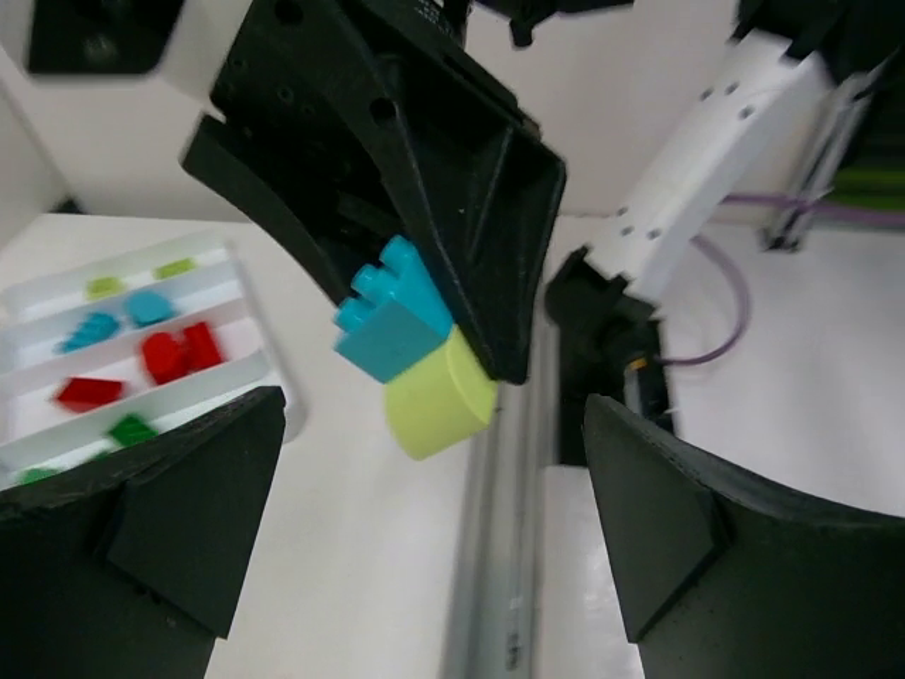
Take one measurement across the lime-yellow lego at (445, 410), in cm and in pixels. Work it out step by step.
Actual size ~ 2.4 cm
Opposite edges: (414, 365), (464, 437)
Size in the image = sqrt((464 - 414)**2 + (437 - 365)**2) = 88 px
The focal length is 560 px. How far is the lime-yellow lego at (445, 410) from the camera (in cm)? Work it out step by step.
Distance from the camera = focal length * actual size / size in the image = 560 * 2.4 / 88 = 15.3 cm
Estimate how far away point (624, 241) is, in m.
0.437
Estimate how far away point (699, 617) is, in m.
0.081
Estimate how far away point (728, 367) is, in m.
0.577
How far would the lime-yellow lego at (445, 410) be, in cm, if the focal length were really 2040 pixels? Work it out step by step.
Distance from the camera = focal length * actual size / size in the image = 2040 * 2.4 / 88 = 55.6 cm
